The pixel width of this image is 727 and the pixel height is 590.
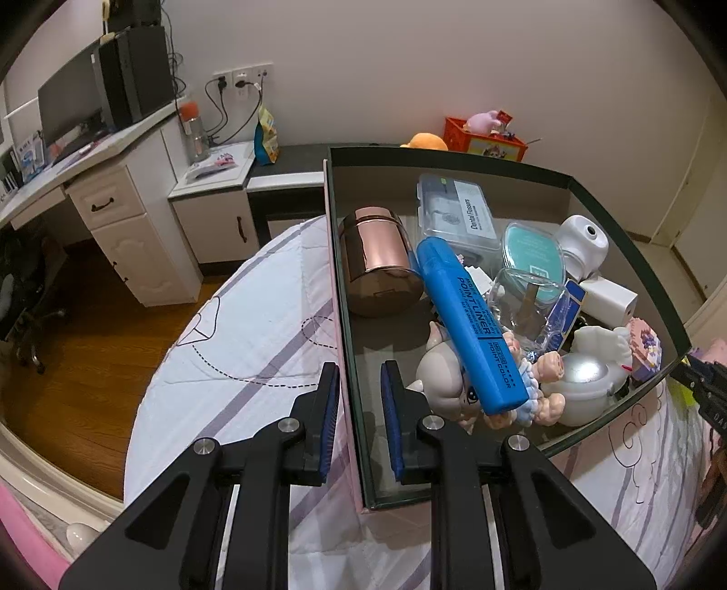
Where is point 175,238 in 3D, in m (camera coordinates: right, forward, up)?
(-0.655, 0.844, 0.219)

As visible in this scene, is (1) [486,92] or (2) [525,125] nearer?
(1) [486,92]

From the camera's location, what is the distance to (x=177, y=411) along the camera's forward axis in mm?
124

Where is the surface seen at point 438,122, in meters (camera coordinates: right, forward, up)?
(0.360, 1.018, 0.776)

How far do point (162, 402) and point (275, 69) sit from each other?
1155mm

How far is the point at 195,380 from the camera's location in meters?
0.138

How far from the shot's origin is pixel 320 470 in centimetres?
6.5

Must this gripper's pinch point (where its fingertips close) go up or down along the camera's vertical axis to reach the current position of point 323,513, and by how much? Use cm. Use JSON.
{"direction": "down", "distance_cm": 6.6}

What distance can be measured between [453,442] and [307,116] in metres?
1.210

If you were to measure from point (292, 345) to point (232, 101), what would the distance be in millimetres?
1150

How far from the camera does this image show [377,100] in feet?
3.064

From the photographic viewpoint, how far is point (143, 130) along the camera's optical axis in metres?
0.547

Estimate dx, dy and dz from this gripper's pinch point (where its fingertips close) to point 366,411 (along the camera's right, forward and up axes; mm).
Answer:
(5, 4, -23)

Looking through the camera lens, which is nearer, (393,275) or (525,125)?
(393,275)

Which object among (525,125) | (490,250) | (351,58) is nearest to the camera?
(490,250)

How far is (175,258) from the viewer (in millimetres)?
850

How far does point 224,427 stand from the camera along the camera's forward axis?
123 mm

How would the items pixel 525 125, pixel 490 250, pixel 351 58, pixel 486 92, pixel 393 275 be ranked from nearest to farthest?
pixel 393 275
pixel 490 250
pixel 351 58
pixel 486 92
pixel 525 125

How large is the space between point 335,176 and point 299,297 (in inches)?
4.12

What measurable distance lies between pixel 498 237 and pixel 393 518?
0.185 meters

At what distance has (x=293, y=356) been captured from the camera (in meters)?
0.153

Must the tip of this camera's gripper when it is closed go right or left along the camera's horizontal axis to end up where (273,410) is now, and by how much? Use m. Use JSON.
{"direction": "left", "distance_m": 0.043}

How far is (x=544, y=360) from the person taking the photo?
0.347ft

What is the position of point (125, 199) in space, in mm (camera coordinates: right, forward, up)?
(-688, 584, 296)

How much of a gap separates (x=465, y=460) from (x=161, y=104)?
119.5cm

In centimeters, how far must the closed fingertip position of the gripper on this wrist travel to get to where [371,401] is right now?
2.1
